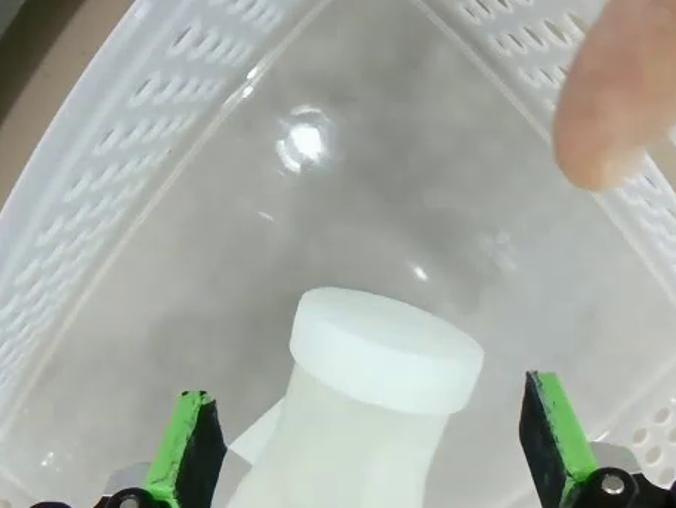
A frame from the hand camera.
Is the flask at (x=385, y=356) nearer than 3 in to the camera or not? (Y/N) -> N
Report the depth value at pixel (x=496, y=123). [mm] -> Its depth is about 155 mm.
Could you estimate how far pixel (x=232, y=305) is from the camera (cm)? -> Somewhere near 17.6 cm.
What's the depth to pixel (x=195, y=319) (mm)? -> 177 mm or so.
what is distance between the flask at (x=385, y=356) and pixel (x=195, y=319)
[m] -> Roughly 0.079 m in a straight line.
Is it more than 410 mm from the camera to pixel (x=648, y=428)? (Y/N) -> N
